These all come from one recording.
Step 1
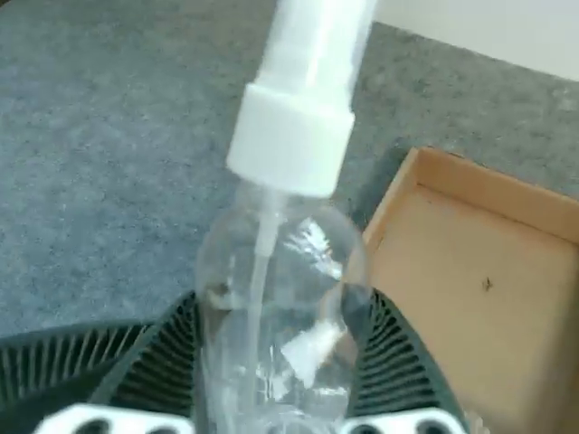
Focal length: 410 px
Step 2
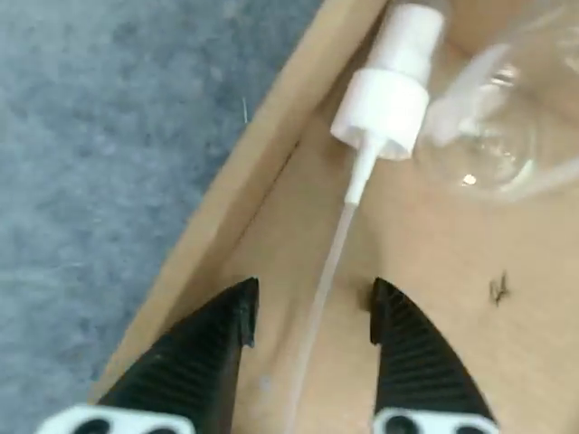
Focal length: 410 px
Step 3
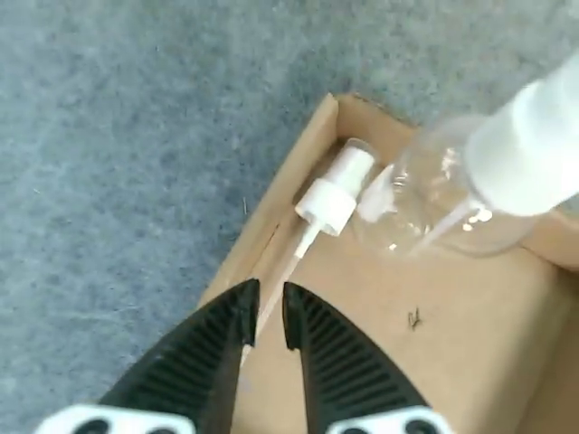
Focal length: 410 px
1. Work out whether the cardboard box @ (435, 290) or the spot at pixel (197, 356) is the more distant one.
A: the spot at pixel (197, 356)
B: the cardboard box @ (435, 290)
B
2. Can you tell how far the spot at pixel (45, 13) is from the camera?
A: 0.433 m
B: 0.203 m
B
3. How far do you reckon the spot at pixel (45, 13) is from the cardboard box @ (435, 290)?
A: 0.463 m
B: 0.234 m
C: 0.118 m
B
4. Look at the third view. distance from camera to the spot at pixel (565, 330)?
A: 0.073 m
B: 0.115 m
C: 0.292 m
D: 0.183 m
D
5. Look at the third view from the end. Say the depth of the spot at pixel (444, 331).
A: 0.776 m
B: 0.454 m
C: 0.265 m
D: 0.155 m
C
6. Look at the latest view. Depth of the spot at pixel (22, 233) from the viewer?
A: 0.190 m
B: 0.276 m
A
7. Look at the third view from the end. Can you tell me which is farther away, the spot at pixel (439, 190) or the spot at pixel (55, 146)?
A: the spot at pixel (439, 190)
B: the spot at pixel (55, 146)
B
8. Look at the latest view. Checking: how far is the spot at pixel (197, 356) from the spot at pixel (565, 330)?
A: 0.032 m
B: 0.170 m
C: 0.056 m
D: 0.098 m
B
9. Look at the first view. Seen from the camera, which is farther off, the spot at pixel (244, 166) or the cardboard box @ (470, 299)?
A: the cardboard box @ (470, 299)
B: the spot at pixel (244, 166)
A
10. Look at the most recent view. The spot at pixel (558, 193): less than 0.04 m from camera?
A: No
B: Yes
A
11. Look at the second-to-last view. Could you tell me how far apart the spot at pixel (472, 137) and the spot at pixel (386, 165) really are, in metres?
0.026 m
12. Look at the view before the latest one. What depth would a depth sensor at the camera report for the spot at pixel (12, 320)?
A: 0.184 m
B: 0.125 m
B
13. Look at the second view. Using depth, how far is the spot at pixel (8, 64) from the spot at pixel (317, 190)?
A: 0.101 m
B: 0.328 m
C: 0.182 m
A
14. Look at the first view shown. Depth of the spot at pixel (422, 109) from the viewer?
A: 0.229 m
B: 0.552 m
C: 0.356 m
C
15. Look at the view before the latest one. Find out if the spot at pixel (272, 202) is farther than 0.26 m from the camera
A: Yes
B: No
B
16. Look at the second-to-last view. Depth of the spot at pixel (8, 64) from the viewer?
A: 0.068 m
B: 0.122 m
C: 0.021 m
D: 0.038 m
B
